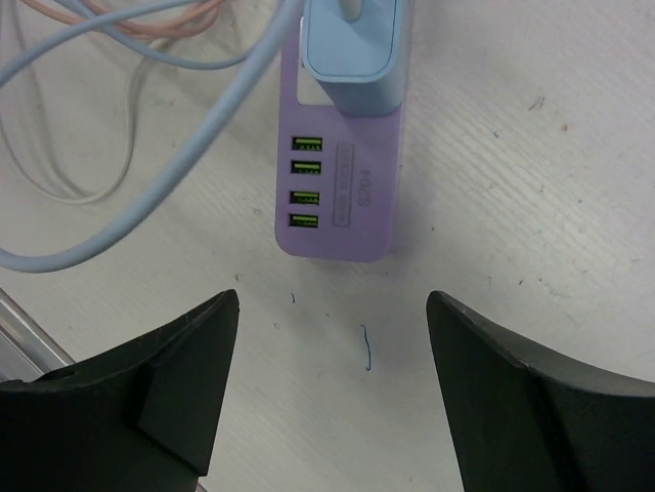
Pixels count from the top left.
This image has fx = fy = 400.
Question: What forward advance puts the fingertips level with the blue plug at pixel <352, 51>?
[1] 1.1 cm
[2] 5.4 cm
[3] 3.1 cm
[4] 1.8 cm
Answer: [3]

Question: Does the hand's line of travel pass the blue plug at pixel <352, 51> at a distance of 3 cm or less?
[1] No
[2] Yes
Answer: [1]

